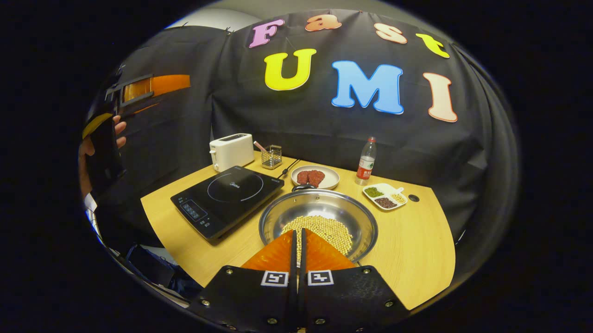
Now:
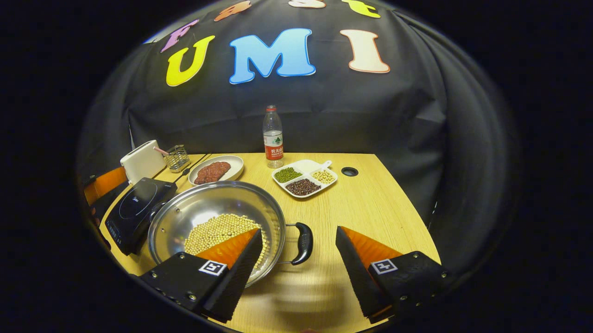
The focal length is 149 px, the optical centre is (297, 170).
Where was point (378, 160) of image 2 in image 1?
[433, 193]
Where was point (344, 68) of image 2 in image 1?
[424, 113]
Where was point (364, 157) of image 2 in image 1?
[424, 189]
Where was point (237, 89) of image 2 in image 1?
[336, 111]
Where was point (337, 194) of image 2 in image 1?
[405, 212]
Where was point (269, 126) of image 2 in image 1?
[367, 153]
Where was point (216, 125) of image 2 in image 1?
[313, 137]
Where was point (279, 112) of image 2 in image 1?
[375, 142]
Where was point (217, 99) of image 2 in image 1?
[319, 115]
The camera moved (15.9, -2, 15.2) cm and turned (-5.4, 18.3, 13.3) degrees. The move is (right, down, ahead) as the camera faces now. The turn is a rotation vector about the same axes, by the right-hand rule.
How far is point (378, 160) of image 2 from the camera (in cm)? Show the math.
Same point in image 1: (433, 193)
Lens distortion: too large to triangulate
Depth by eye: about 51.9 cm
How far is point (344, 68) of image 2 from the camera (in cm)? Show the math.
Same point in image 1: (424, 113)
Lens distortion: too large to triangulate
Depth by eye: about 40.9 cm
